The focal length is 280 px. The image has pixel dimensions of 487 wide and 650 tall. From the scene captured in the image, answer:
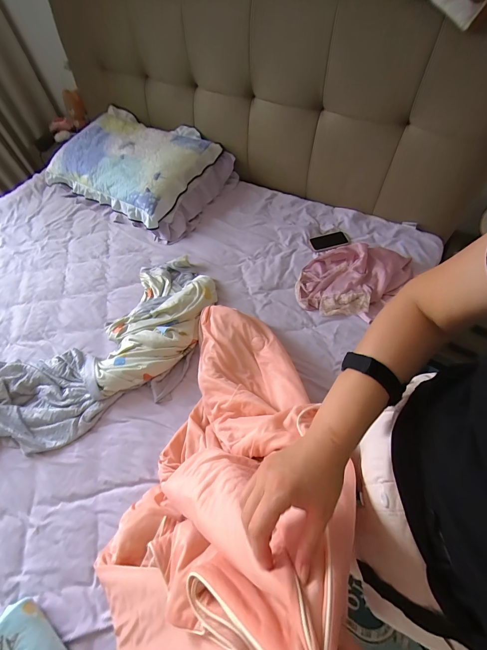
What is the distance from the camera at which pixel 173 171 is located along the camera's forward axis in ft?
3.810

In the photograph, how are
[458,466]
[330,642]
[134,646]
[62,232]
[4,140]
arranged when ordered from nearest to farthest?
[330,642], [458,466], [134,646], [62,232], [4,140]

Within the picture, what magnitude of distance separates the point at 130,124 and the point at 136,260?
0.732 metres

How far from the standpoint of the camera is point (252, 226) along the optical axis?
1195mm

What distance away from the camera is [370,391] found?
31.6cm

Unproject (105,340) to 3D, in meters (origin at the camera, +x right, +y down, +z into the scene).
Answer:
(-0.476, 0.052, 0.972)

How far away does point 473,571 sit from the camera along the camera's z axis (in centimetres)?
24.7

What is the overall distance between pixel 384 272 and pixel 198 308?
657 mm

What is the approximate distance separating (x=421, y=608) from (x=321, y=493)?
0.212 meters

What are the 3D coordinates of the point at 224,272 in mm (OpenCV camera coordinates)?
(-75, -206, 1102)

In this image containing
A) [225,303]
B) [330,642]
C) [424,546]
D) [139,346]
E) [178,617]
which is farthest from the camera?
[225,303]

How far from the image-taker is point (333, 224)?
3.918ft

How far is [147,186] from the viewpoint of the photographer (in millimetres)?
1116

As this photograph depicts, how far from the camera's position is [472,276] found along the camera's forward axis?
0.920ft

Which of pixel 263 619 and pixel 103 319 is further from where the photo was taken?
pixel 103 319

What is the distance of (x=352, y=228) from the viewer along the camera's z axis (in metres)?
1.167

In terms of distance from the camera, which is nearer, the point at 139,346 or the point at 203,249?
the point at 139,346

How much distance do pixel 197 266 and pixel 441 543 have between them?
1011mm

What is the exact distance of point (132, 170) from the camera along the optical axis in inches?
45.57

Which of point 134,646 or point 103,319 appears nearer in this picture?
point 134,646

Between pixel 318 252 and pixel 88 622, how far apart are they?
1.211m

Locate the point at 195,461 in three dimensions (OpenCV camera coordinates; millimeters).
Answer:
(-107, 304, 628)

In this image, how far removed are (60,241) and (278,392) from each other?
1.142 m
